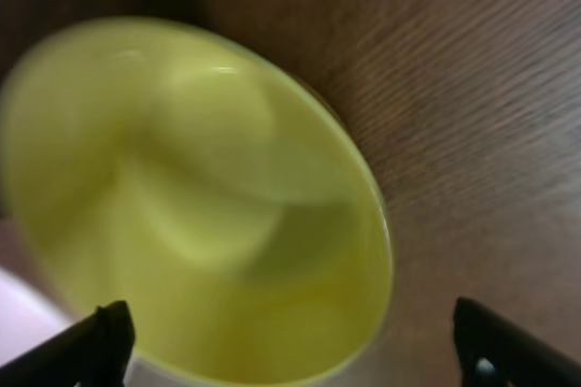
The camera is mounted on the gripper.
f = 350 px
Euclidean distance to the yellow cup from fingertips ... 7cm
